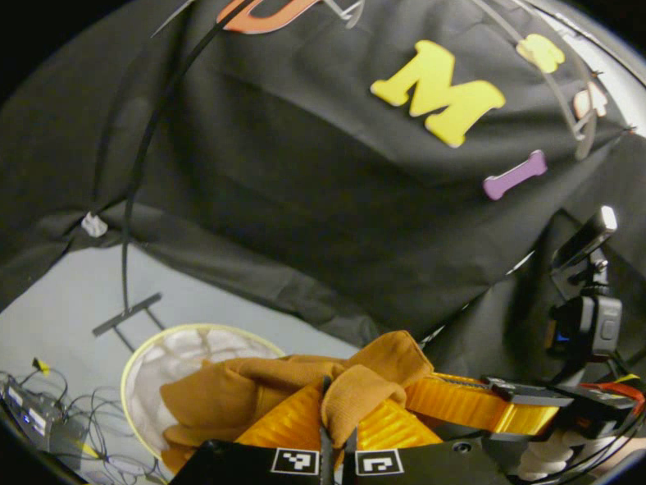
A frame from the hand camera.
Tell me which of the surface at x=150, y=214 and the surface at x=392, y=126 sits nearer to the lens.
The surface at x=392, y=126 is nearer.

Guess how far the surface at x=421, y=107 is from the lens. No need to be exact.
Around 0.54 m.

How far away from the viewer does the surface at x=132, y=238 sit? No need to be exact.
0.77 m from the camera.

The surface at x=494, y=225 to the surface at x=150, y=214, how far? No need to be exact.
My estimate is 1.12 m.

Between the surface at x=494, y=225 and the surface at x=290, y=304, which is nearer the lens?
The closer one is the surface at x=494, y=225.

